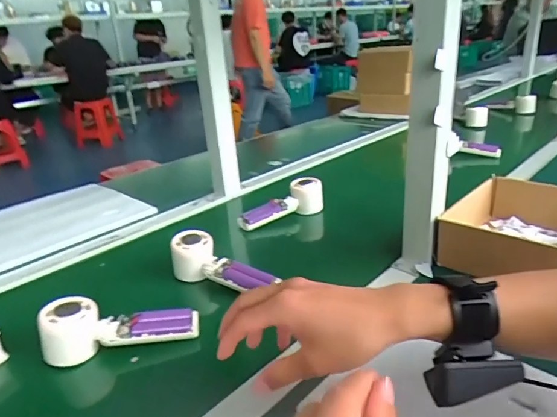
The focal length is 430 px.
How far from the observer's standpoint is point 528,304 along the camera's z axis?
0.328m

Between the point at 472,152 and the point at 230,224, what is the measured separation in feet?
2.010

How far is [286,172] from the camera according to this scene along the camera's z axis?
40.81 inches

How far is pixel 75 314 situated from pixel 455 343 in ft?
1.258

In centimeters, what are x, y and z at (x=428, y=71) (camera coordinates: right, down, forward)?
(17.7, -16.2, 50.2)

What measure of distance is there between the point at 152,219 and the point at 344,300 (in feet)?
1.891

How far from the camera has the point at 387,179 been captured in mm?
1231

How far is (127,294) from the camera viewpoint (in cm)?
65.5

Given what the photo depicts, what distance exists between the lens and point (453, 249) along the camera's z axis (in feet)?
1.794

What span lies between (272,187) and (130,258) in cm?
39.1

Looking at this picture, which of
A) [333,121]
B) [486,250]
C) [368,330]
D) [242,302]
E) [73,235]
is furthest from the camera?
[333,121]

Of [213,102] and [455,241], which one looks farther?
[213,102]

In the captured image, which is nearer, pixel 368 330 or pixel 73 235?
pixel 368 330

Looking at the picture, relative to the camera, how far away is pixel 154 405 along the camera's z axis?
592 millimetres

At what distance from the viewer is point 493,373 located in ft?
1.043

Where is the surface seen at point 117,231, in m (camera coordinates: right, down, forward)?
(-0.285, 0.041, 0.766)

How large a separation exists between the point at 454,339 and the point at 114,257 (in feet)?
1.712

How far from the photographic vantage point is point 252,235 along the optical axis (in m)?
0.764

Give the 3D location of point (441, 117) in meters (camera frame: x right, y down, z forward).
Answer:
(0.198, -0.111, 0.518)

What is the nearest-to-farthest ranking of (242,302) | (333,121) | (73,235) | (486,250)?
(242,302)
(486,250)
(73,235)
(333,121)

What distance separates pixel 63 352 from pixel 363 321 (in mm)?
338

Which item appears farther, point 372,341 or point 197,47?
point 197,47

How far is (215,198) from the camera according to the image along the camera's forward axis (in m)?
0.895
